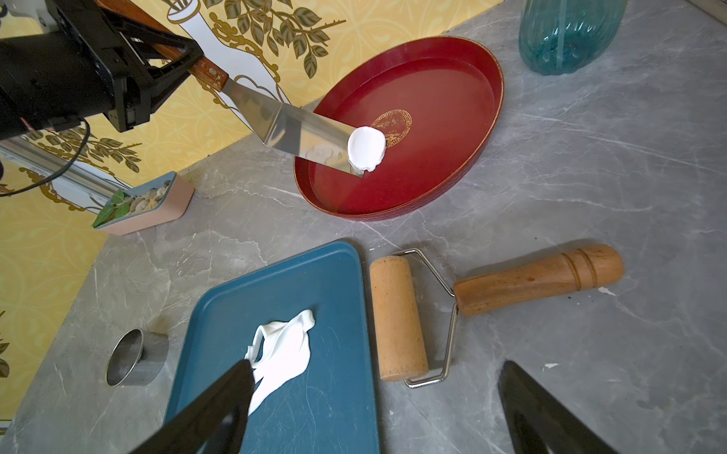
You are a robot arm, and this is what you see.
What is the distance between the camera and the spot at pixel (x=315, y=266), in centimeters? Digits only.
31.8
what depth is the spot at pixel (x=491, y=399) at
Answer in centimeters. Digits only.
19.4
Which is farther from the spot the photo was taken from, the spot at pixel (x=348, y=422) or the spot at pixel (x=493, y=175)?
spot at pixel (x=493, y=175)
In terms of depth, which comes first from the camera: the spot at pixel (x=81, y=398) or the spot at pixel (x=643, y=179)?
spot at pixel (x=643, y=179)
